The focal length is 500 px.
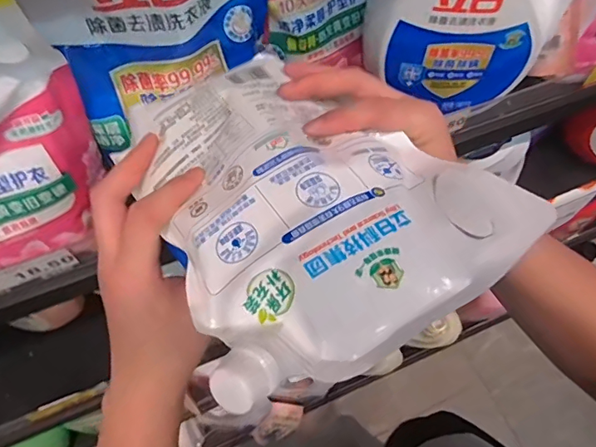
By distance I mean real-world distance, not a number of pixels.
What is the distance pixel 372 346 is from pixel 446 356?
1690 mm

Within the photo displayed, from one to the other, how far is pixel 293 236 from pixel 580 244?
1386mm

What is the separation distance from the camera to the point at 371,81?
13.82 inches

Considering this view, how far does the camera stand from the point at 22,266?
402 mm

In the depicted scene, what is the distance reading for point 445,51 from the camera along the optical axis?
42.6 cm

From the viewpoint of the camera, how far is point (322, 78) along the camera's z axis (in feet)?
1.13

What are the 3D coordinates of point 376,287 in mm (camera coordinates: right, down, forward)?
(39, 32, 247)

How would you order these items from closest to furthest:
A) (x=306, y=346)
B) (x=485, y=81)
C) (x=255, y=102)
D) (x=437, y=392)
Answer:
(x=306, y=346) → (x=255, y=102) → (x=485, y=81) → (x=437, y=392)

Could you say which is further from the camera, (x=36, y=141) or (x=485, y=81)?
(x=485, y=81)

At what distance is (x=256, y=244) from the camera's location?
0.868 ft

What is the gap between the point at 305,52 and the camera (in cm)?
44.5

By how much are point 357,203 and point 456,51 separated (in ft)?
0.76

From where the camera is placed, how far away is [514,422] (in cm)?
172.6

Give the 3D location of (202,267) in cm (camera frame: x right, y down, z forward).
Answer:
(-5.2, 2.4, 27.3)

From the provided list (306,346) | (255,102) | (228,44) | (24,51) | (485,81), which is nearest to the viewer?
(306,346)

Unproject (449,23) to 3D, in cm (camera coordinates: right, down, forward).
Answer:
(12.4, -16.4, 40.3)

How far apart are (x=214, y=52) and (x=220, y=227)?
0.566ft

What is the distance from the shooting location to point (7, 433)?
721 millimetres

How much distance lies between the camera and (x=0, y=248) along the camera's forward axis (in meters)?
0.38

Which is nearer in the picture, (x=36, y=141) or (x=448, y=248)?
(x=448, y=248)

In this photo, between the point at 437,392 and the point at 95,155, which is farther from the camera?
the point at 437,392

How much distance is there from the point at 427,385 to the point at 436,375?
0.171 ft

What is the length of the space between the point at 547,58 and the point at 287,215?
1.244ft
